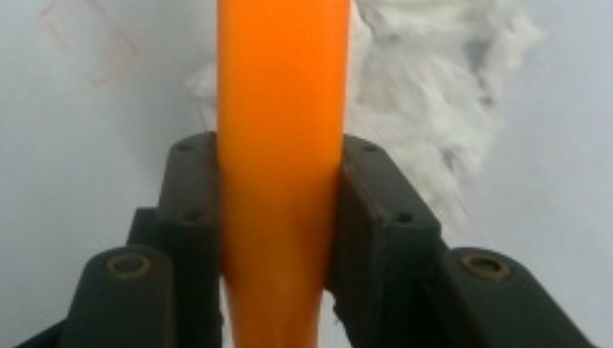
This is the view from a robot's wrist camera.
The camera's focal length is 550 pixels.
<question>How far does point (x=162, y=296) lie from the point of view of this shot? [mm] No need to be exact.</question>
<answer>65 mm.</answer>
<question>Tell me how far it is between point (x=571, y=162) and point (x=162, y=296). [mm] No need to be exact.</question>
<answer>208 mm.</answer>
<question>Can you estimate how far point (x=447, y=92) is from point (x=223, y=99)? [mm] No need to be exact.</question>
<answer>160 mm.</answer>
<question>how far apart point (x=472, y=316) and point (x=261, y=319)
[mm] No need to be exact.</question>
<answer>42 mm.</answer>
<question>How far is point (x=447, y=92) from where the picture was taken? [mm] No need to be exact.</question>
<answer>232 mm.</answer>
<question>depth check: point (x=472, y=316) vs point (x=556, y=177), which is farther</question>
<answer>Point (x=556, y=177).</answer>
<question>Who's farther from the camera here, point (x=571, y=162) or point (x=223, y=99)?</question>
<answer>Point (x=571, y=162).</answer>
<question>How far away does point (x=261, y=319) sit from the point where this was shot? [mm] No need to be exact.</question>
<answer>97 mm.</answer>
